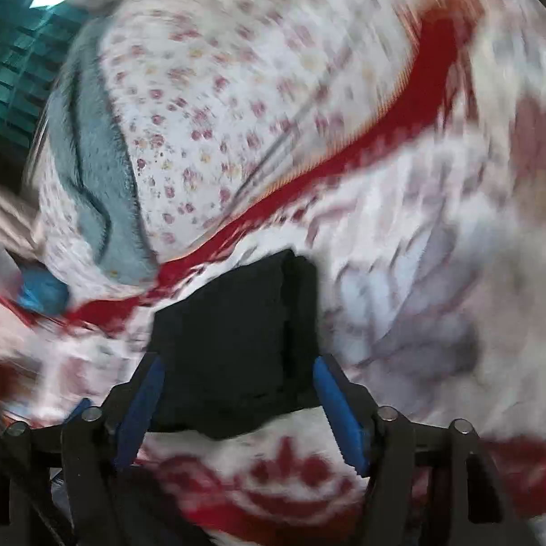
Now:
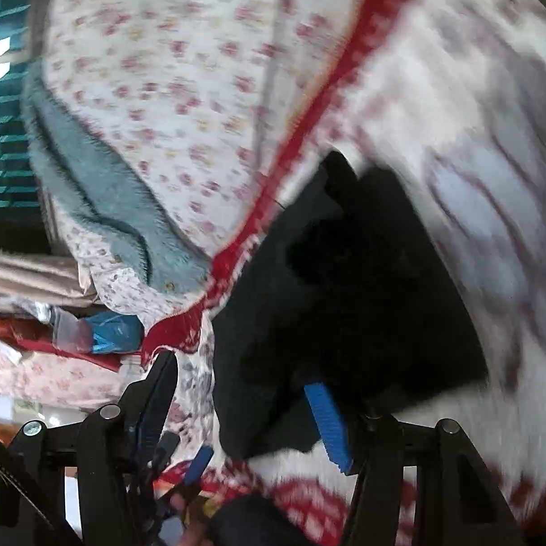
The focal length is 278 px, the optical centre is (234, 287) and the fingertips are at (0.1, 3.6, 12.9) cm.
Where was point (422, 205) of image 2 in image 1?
[326, 291]
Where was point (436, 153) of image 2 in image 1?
[351, 263]
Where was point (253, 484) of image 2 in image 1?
[143, 457]
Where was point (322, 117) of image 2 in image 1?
[297, 199]
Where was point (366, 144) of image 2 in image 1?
[313, 235]
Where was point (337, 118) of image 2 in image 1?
[305, 203]
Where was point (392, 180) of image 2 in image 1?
[313, 270]
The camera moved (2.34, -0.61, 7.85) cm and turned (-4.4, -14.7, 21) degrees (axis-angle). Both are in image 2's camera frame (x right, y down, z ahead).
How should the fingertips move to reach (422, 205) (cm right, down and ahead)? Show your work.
Match in image 1: (326, 291)
Lens distortion: too large to triangulate
Depth by eye ≈ 11.9 cm
Right of the camera ≈ 10.1 cm
Down from the camera ≈ -4.4 cm
Offset = (right, down, depth) − fingertips = (10.1, -4.4, 11.9) − (0.1, 3.6, 12.9) = (10.0, -8.0, -1.0) cm
Would closing now pinch that exact spot? no
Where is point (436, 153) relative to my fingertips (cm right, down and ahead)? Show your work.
Match in image 1: (351, 263)
Lens distortion: too large to triangulate
Depth by eye ≈ 11.0 cm
Right of the camera ≈ 11.2 cm
Down from the camera ≈ -7.4 cm
Offset = (right, down, depth) − fingertips = (11.2, -7.4, 11.0) − (0.1, 3.6, 12.9) = (11.1, -11.0, -1.9) cm
Would closing now pinch that exact spot? no
